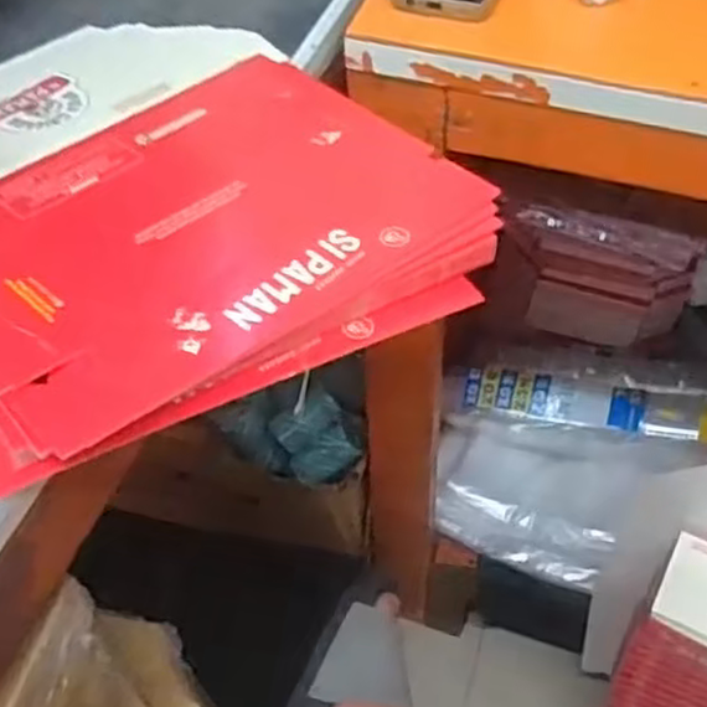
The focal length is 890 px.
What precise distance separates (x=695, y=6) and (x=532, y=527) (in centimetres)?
65.4

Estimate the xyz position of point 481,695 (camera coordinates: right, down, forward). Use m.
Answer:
(0.172, 0.460, 1.136)

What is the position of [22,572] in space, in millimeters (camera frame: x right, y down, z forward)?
(-164, 111, 451)

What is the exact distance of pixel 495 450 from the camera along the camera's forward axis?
118.2cm

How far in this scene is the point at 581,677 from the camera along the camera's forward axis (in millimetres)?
1114

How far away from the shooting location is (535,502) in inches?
45.85

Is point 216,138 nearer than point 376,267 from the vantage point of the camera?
No

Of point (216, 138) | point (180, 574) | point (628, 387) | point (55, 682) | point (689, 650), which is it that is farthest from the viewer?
point (628, 387)

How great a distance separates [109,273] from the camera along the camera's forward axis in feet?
1.660

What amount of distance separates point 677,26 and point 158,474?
699mm

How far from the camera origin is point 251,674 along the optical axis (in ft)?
3.482

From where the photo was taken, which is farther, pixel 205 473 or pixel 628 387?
pixel 628 387

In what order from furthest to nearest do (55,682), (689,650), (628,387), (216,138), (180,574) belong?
(628,387), (180,574), (689,650), (216,138), (55,682)

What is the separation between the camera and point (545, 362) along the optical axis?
1252mm

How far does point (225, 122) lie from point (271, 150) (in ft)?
0.143

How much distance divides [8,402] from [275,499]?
0.666 metres

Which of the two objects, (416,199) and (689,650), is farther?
(689,650)

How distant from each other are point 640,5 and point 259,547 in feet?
2.320

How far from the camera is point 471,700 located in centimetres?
113.6

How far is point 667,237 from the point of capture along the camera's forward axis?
118.4 cm

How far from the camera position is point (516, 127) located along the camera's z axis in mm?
708

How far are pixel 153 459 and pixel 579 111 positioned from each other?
61.2 centimetres

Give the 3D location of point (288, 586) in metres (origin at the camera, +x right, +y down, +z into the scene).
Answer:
(-0.080, 0.290, 1.090)
